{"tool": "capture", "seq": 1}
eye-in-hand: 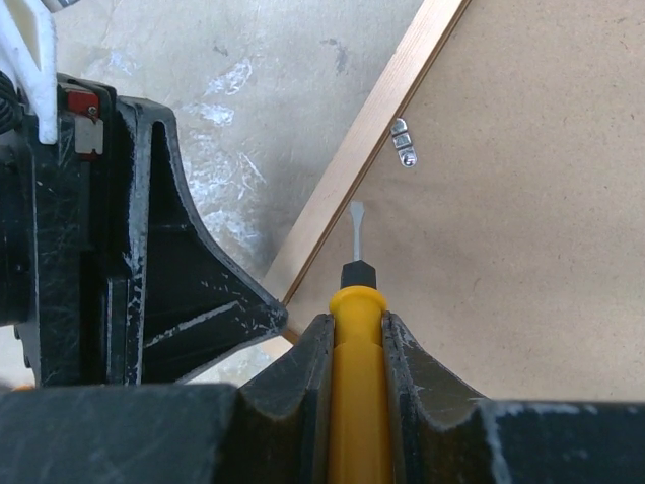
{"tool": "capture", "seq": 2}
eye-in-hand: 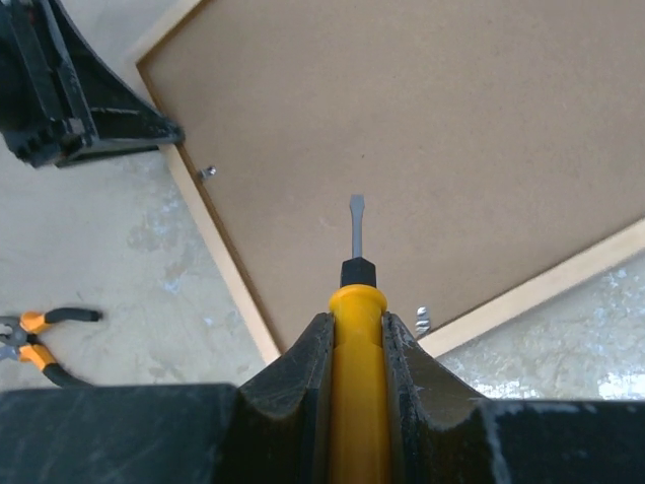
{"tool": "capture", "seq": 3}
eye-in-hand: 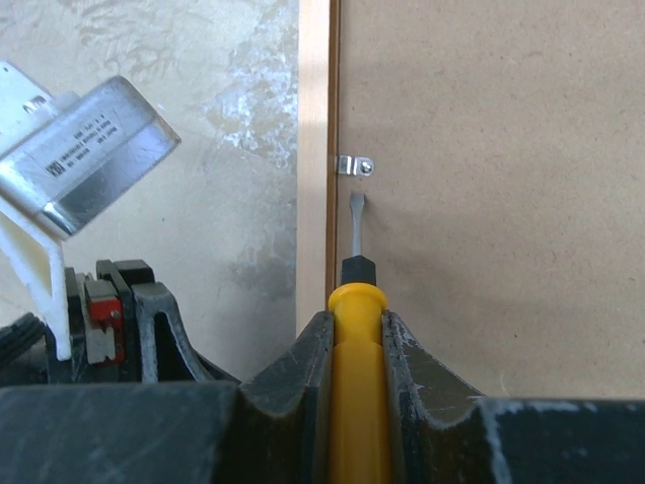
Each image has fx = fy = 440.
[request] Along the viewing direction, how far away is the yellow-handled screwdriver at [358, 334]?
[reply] ~12.2 cm.
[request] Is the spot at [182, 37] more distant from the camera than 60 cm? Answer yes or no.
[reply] No.
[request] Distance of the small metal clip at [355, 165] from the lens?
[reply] ~19.4 cm.
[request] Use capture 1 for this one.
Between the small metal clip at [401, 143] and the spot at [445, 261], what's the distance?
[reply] ~5.9 cm.
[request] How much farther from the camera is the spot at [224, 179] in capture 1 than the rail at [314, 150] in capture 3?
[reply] 6.6 cm.
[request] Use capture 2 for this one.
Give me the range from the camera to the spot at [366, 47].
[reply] ~30.5 cm.
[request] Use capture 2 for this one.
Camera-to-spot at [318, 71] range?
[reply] ~32.1 cm.
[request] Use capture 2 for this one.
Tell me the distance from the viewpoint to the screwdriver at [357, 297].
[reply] ~13.9 cm.
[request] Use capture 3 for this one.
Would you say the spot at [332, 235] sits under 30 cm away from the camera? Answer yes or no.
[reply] Yes.
